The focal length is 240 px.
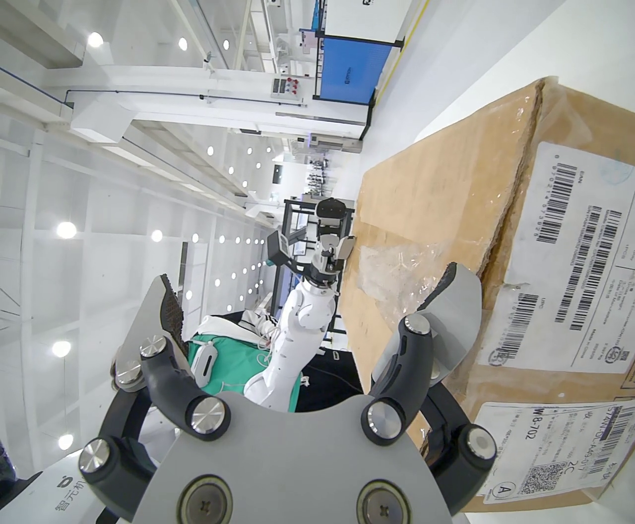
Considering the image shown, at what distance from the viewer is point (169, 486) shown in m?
0.05

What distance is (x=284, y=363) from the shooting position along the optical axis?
1.789ft

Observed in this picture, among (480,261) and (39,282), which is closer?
(480,261)

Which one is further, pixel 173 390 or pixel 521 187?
pixel 521 187

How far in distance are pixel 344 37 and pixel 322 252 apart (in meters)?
3.47

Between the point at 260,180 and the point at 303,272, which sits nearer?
the point at 303,272

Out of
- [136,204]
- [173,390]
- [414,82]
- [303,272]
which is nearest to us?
[173,390]

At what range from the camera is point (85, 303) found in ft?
10.43

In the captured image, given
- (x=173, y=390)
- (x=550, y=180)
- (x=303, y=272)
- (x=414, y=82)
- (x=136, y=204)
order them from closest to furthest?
(x=173, y=390), (x=550, y=180), (x=303, y=272), (x=414, y=82), (x=136, y=204)

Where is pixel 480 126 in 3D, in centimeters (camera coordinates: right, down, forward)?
(9.7, -7.3, 12.4)

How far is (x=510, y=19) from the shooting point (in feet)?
3.52

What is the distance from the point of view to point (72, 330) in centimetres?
301.1

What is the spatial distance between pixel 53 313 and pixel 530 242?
4211 mm

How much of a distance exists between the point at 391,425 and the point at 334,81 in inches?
170.12

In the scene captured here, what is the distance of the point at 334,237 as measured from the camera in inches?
18.21

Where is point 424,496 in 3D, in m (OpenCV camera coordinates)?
(0.029, 0.057, 0.053)

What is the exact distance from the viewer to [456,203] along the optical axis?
126mm

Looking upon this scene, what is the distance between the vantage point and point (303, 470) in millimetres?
55

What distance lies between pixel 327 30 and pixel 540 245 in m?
3.69

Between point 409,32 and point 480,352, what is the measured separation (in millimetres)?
3627

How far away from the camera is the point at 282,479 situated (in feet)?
0.18

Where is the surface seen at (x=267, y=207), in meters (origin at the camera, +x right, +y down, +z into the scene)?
(-0.998, -1.279, 6.124)

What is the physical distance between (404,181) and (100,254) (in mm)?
4358
